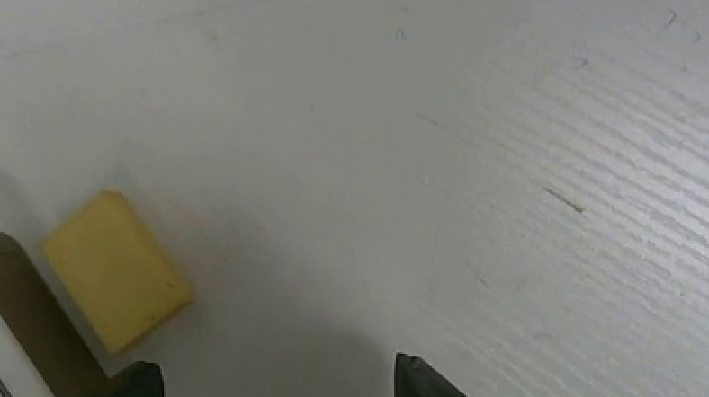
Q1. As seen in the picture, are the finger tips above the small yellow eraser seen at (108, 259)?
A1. No

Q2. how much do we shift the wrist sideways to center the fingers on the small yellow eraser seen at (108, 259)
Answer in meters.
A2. Left: 0.039 m

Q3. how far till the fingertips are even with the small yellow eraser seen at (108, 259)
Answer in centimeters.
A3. 2.9 cm

